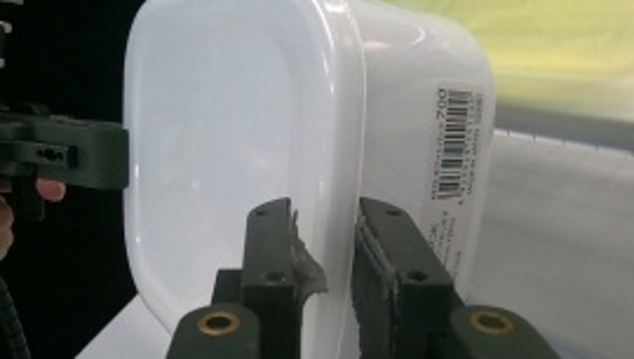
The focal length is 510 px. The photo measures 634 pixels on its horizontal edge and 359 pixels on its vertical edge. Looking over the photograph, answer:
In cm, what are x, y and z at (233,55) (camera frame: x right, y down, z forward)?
(-2.2, -3.2, 13.4)

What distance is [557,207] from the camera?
0.39 meters

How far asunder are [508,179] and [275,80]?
13.85 inches

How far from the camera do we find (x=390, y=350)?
0.08 m

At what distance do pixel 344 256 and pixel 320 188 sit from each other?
0.01 m

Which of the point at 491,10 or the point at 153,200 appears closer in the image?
the point at 153,200

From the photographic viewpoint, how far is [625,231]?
349 millimetres

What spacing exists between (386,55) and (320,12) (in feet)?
0.08

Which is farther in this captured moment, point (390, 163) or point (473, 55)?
point (473, 55)

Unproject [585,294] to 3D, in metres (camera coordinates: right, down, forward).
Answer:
(0.171, 0.074, 0.333)

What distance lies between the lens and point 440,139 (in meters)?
0.14

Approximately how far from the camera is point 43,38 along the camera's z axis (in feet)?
3.27

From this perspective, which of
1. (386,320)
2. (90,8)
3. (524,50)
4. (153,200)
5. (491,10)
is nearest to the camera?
(386,320)

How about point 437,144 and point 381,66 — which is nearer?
point 381,66

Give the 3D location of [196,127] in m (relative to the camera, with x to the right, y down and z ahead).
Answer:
(-0.039, -0.016, 0.161)

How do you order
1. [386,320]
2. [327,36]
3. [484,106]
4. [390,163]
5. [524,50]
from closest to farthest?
[386,320], [327,36], [390,163], [484,106], [524,50]

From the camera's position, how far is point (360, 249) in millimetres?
96

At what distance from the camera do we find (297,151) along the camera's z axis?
105mm

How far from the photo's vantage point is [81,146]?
18.5 cm

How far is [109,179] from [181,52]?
6.0cm

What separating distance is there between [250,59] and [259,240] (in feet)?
0.18

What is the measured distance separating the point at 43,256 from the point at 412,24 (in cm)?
119.5

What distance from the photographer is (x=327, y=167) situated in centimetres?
9.8
